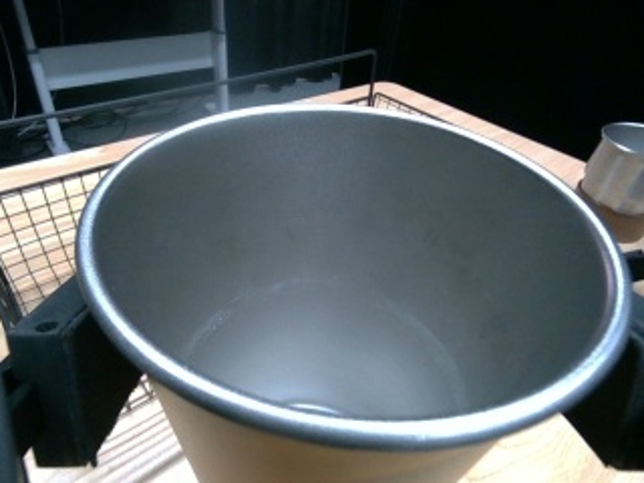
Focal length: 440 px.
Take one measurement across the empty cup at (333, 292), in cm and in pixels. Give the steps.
Physical size ≈ 6.9 cm
Edges: (85, 292), (628, 292)
Size in the image = 628 - 85 = 543 px
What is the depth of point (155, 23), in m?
2.062
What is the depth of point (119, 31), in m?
1.974
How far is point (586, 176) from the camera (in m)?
0.403
